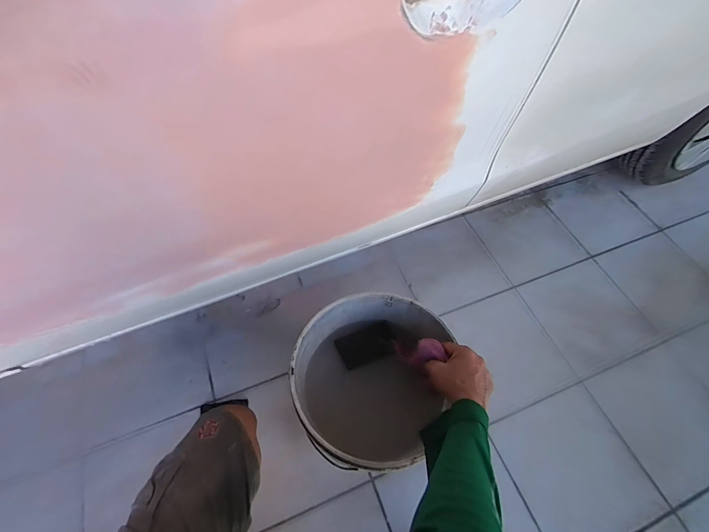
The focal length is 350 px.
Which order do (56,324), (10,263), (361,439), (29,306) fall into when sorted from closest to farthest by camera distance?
(10,263)
(29,306)
(56,324)
(361,439)

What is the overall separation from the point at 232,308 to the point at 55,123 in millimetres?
726

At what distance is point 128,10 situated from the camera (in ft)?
0.927

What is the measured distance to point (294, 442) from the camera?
0.848 metres

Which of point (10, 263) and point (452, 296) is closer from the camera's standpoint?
point (10, 263)

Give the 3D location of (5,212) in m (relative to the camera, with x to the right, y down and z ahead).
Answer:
(-0.368, -0.056, 0.369)

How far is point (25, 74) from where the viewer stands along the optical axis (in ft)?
0.935

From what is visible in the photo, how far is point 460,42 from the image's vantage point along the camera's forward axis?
41.5 cm

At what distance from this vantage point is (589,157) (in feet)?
2.867

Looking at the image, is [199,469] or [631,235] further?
[631,235]

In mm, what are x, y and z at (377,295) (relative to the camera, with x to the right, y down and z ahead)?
(44, 57, 685)

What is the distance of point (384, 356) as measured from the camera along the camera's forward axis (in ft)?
2.524

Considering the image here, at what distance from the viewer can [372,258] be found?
1033mm

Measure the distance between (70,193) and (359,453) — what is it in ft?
2.323

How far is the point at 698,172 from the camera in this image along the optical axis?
1.284 m

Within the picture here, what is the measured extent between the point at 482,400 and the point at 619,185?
1.139 m

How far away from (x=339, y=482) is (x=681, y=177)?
5.097 ft

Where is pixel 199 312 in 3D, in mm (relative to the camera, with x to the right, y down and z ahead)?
(-436, 130, 987)

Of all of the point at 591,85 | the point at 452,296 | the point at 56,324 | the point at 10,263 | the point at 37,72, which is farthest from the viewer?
the point at 452,296

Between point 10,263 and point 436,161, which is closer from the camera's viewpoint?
point 10,263

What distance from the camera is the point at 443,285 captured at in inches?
41.39

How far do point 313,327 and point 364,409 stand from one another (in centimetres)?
26.7

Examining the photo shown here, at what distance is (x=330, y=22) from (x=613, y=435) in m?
0.987
